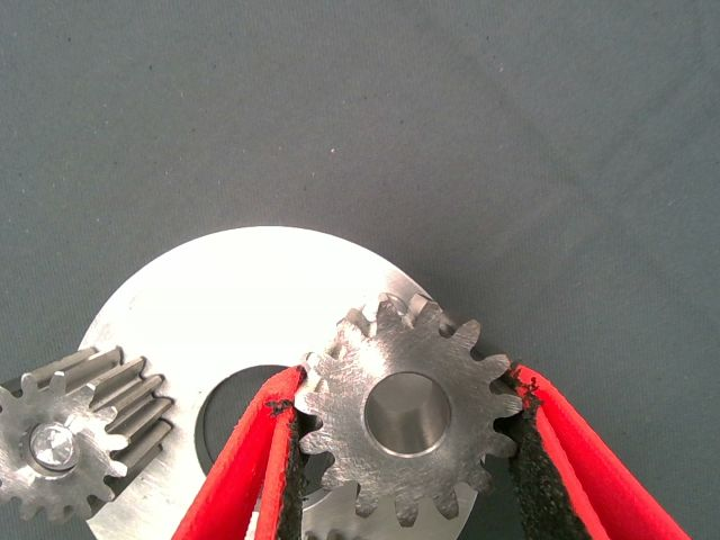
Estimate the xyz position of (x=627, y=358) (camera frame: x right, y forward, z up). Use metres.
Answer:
(0.090, 0.148, -0.033)

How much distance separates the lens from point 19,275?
14.9 cm

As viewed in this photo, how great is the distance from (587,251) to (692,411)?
6.8 centimetres

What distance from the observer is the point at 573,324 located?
0.148 metres

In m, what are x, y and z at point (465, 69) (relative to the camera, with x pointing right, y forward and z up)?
(0.033, 0.142, 0.064)

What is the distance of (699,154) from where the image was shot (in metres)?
0.141

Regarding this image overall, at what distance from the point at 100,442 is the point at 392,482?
0.284ft

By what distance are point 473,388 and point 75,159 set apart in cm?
14.8

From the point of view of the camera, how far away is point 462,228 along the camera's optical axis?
146 mm

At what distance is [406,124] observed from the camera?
14.3cm

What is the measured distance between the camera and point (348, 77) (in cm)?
14.2

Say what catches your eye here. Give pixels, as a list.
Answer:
- smaller gear [408,411]

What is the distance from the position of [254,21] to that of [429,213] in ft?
0.280

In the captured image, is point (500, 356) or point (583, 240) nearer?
point (500, 356)

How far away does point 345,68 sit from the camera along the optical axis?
0.142 metres

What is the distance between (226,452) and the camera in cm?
6.7

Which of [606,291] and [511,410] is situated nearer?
[511,410]
